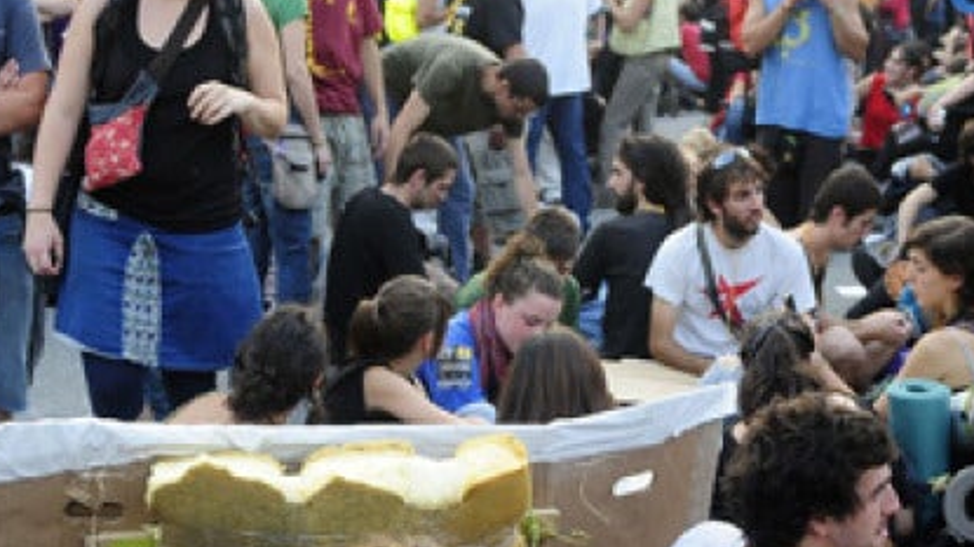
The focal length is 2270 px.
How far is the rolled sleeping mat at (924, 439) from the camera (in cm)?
587.5
